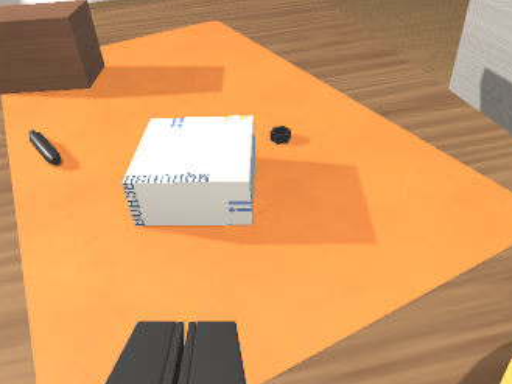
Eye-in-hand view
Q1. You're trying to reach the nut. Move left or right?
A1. right

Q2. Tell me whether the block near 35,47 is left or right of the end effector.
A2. left

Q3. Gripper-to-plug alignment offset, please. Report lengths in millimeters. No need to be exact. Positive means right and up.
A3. -119, +18

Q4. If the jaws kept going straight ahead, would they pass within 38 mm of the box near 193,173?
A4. yes

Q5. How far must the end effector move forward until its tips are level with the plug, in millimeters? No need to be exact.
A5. 206

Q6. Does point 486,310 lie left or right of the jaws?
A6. right

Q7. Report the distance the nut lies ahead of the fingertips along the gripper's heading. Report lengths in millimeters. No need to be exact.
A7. 203

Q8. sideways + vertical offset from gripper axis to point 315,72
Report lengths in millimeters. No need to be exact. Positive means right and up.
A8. +87, +73

